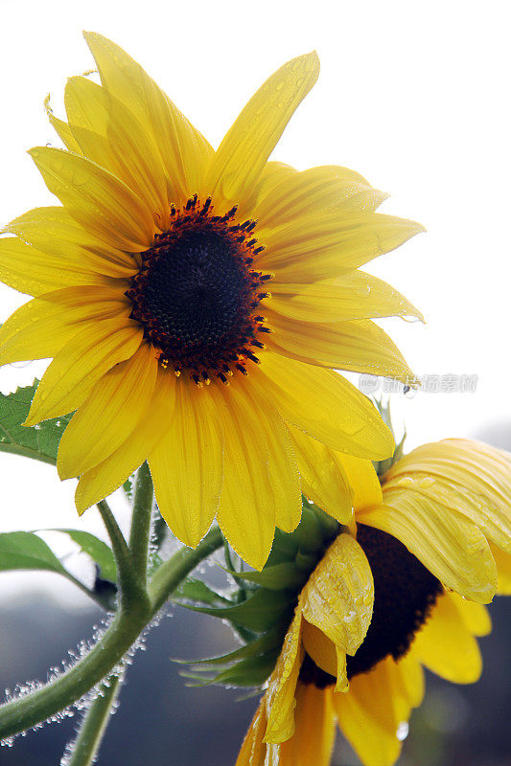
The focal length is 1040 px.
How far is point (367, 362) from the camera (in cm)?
26.8
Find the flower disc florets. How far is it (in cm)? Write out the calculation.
Location: (201, 293)
Edge pixels: (196, 195), (205, 381)
Span in the image = sqrt((205 - 196)^2 + (381 - 195)^2) = 186 px
Real span ≈ 5.2 cm
Distance = focal length * real span / span in the image = 1040 * 5.2 / 186 = 29.1 cm
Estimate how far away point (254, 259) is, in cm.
28.8
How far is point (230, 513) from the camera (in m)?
0.265
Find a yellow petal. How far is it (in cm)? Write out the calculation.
Location: (245, 477)
Edge pixels: (234, 385), (255, 567)
Span in the image = sqrt((255 - 234)^2 + (567 - 385)^2) = 183 px
Real span ≈ 4.8 cm
Distance = focal length * real span / span in the image = 1040 * 4.8 / 183 = 27.3 cm
